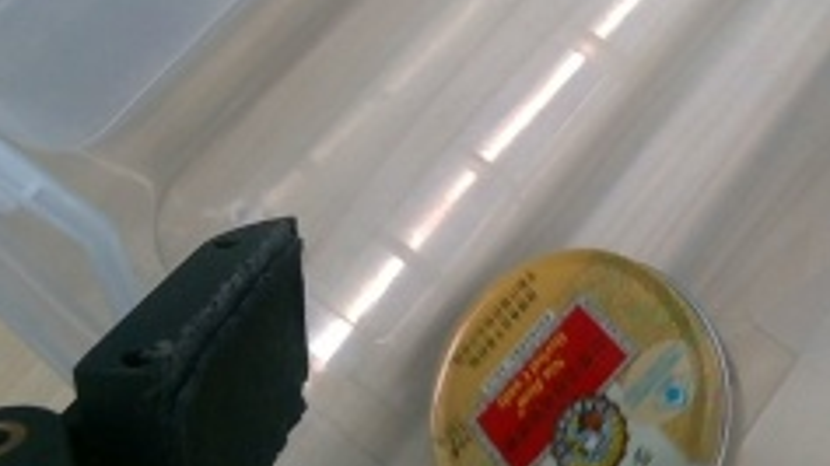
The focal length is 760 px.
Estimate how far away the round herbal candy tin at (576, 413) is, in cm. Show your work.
Actual size ≈ 7.0 cm
Opposite edges: (432, 413), (726, 413)
Size in pixels = 726 - 432 = 294 px
Distance = focal length × actual size / size in pixels = 760 × 7.0 / 294 = 18.1 cm
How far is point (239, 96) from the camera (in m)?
0.237
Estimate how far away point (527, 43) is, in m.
0.239
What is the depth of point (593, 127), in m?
0.229
